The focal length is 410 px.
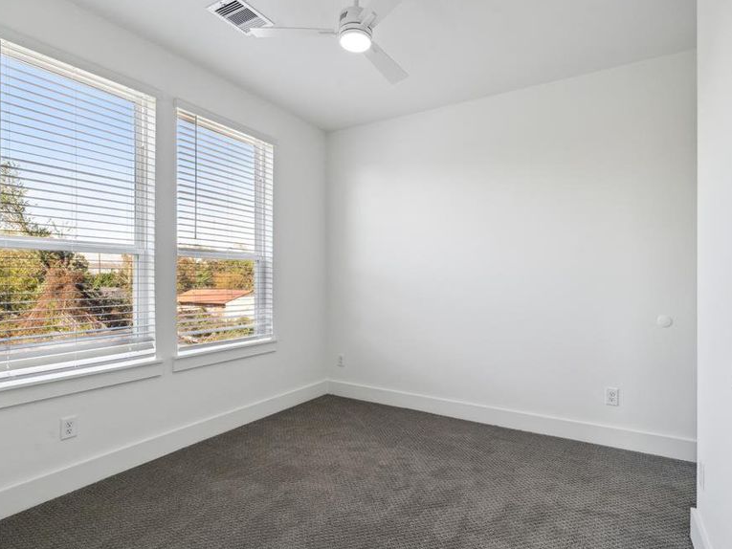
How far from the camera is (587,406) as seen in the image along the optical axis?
2928 mm

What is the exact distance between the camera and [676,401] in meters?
2.61

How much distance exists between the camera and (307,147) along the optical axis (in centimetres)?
409

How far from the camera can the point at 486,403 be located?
3356mm

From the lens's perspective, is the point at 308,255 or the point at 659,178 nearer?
the point at 659,178

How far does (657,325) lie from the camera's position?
8.80 feet

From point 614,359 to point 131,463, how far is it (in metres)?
3.27

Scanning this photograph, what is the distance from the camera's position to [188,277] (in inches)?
121

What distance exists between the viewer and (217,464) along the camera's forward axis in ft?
8.70

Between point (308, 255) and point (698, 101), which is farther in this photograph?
point (308, 255)

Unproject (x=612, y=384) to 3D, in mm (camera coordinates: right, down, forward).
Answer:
(1769, 784, 2840)

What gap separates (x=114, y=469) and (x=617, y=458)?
3.15 m

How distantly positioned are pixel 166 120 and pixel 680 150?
3446 millimetres

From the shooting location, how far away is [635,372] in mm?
2758

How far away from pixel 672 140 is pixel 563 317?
1.40m

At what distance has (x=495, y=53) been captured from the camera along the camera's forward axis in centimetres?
272

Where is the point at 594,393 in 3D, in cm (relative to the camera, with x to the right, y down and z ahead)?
(167, 87, 291)

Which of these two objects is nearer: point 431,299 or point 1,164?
point 1,164

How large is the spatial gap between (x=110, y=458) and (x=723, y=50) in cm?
348

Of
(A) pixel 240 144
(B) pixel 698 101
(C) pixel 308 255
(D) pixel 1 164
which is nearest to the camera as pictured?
(B) pixel 698 101

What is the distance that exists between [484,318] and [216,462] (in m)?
2.22

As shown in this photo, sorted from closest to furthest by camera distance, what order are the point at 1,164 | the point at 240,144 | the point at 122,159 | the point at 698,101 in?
the point at 698,101 → the point at 1,164 → the point at 122,159 → the point at 240,144

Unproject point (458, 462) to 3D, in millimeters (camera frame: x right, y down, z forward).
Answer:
(606, 1217, 2621)
